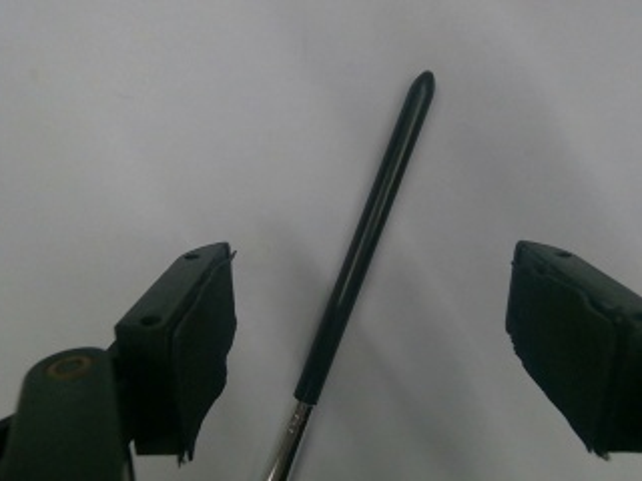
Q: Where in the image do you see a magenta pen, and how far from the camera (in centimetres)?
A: No magenta pen in view, so I can't say.
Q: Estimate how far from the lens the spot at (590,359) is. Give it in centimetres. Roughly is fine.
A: Approx. 7 cm.
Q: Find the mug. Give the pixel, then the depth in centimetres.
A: There isn't a mug in this view.
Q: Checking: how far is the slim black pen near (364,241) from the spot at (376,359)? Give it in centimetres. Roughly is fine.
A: Approx. 4 cm.
